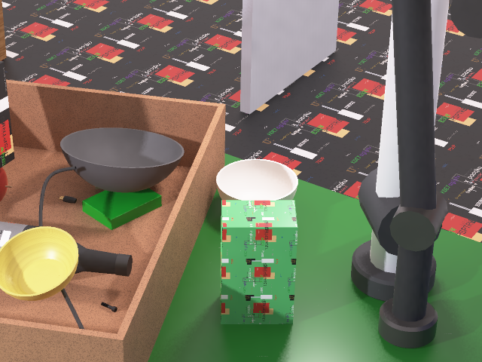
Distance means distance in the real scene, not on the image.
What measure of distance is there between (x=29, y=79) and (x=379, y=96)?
107.8 centimetres

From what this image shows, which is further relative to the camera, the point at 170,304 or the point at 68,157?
the point at 68,157

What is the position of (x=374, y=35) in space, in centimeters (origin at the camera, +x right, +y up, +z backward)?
(44.5, 48.3, -439.3)

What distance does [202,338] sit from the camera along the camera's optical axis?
1757 millimetres

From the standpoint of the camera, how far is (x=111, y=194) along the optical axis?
6.604 feet

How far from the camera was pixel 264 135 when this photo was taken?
12.505 ft

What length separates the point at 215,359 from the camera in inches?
67.73

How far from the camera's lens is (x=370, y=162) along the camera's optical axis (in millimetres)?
3693

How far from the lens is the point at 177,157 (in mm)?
2029

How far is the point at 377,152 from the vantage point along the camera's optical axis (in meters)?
3.740

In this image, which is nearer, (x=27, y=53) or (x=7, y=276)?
(x=7, y=276)

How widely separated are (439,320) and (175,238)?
377 mm

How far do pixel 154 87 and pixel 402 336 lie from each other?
7.930 feet

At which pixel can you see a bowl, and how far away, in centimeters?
(257, 181), 205.6 centimeters

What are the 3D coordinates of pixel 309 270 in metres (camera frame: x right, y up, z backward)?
(0.099, -0.128, -1.894)

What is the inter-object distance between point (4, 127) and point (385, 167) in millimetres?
576

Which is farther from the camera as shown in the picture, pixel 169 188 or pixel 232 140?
pixel 232 140

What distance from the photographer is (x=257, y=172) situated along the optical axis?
2055mm
